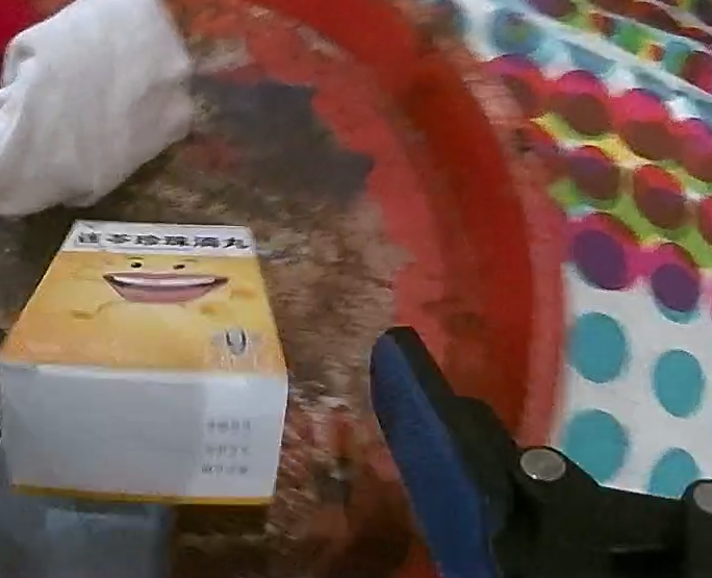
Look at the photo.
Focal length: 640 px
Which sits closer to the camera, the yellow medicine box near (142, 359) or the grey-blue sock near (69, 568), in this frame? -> The yellow medicine box
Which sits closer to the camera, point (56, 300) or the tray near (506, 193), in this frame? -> Point (56, 300)
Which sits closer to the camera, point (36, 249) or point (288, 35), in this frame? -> Point (36, 249)
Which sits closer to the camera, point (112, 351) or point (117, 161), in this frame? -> Point (112, 351)
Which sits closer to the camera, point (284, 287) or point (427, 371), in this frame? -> Point (427, 371)
